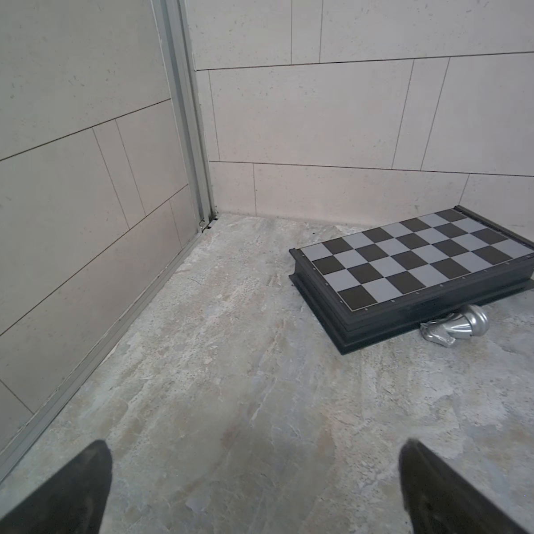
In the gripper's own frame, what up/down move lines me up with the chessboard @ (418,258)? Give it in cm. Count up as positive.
-3.5
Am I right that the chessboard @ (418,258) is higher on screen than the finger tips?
yes
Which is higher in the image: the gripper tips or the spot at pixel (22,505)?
the gripper tips
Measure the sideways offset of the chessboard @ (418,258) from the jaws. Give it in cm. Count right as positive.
+18.3
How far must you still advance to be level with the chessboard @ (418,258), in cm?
23.7
